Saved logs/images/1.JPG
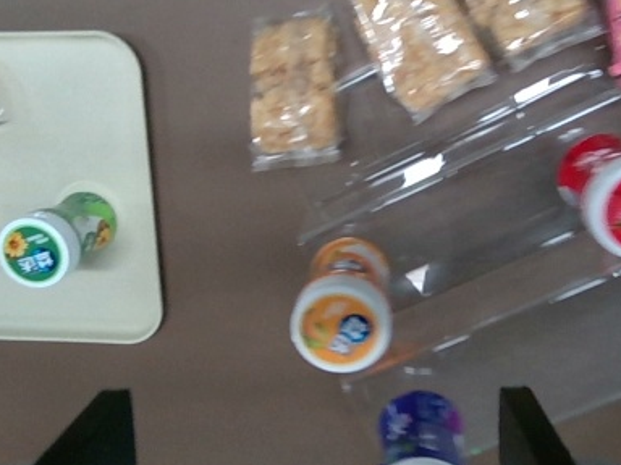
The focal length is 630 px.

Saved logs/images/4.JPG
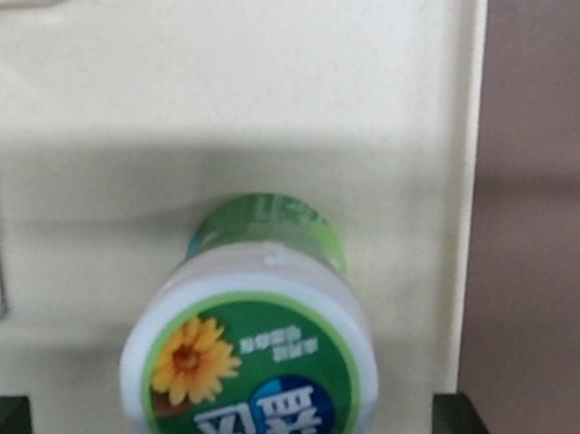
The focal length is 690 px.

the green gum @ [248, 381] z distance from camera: 14.4 centimeters
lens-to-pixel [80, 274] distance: 22.6 centimeters
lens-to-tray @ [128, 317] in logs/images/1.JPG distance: 56.5 centimeters
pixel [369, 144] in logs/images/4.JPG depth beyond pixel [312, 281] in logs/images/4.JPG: 7.3 centimeters
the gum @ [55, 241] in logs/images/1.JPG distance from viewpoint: 45.9 centimeters
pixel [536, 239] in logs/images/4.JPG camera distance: 22.4 centimeters
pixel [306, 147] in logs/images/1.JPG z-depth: 43.8 centimeters
